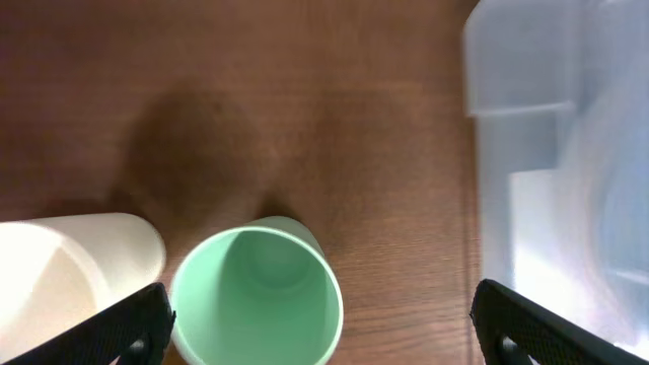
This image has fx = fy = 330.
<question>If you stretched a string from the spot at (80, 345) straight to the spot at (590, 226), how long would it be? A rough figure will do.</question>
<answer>11 inches.</answer>
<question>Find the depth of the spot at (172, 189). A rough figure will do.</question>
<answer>9 inches.</answer>
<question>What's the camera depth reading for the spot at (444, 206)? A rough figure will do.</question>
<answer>9 inches.</answer>
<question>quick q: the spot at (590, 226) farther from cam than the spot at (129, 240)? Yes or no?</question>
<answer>Yes.</answer>
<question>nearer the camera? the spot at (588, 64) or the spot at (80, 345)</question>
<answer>The spot at (80, 345).</answer>
